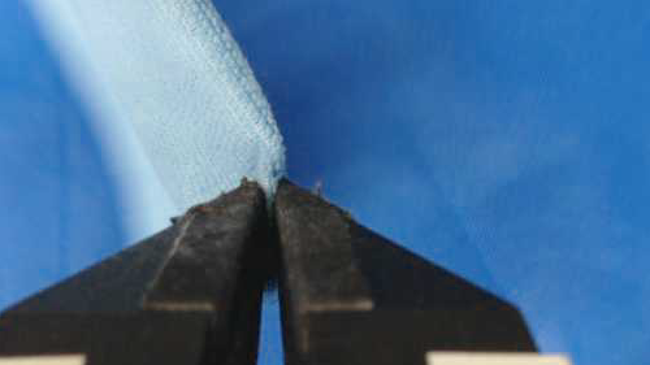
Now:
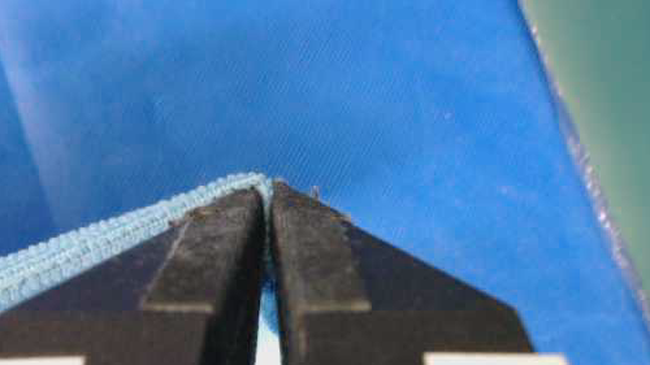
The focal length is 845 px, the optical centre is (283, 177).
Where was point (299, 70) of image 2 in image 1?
out of view
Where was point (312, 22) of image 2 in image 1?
out of view
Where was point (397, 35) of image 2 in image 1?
out of view
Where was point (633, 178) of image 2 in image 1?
out of view
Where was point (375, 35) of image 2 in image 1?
out of view
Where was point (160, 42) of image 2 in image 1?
out of view
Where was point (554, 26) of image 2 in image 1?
out of view
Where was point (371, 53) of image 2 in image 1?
out of view
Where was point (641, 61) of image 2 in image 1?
out of view
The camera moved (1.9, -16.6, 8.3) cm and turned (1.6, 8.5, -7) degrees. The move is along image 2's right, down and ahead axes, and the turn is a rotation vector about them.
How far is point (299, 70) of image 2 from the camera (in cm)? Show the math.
Same point in image 1: out of view, so can't triangulate
Depth ≈ 26.9 cm
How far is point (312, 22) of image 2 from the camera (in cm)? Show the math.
Same point in image 1: out of view, so can't triangulate
Depth ≈ 27.4 cm
